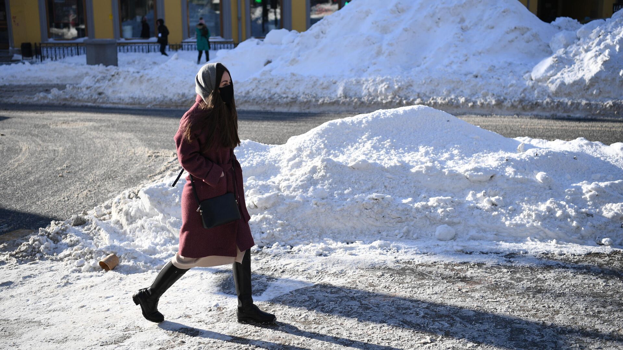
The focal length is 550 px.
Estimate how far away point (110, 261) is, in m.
4.648
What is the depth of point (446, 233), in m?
5.016
